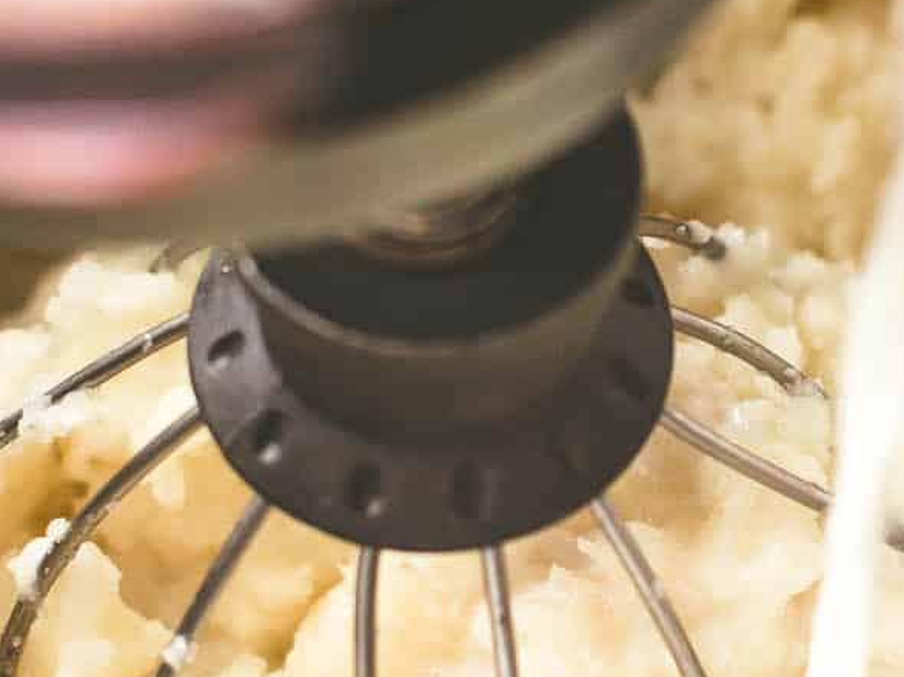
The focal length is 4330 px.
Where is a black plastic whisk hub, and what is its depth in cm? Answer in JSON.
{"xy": [447, 360], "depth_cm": 38.2}
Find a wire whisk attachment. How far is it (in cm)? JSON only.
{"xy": [402, 470], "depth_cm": 39.4}
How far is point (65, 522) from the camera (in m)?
0.461
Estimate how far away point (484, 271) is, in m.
0.380
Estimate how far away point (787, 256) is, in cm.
49.2
